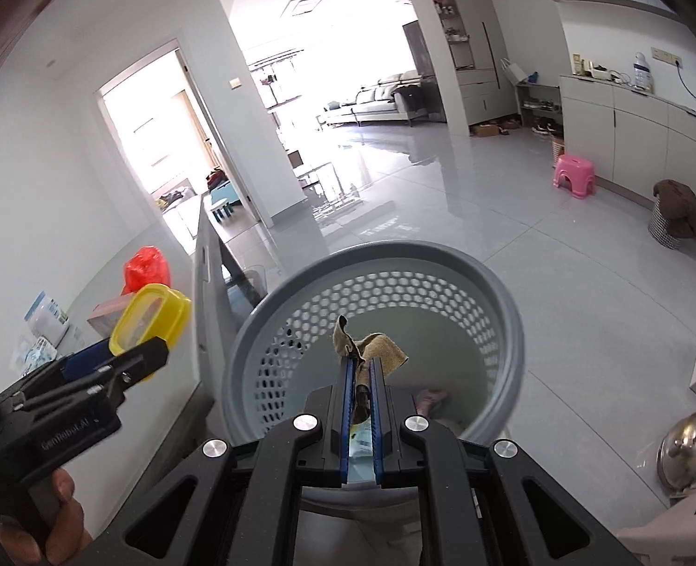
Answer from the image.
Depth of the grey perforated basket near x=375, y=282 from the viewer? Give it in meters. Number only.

0.34

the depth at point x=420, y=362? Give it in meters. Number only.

0.39

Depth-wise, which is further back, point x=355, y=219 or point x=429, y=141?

point x=429, y=141

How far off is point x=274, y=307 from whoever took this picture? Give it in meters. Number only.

0.31

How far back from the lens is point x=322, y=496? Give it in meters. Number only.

0.14

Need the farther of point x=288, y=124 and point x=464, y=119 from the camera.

point x=288, y=124

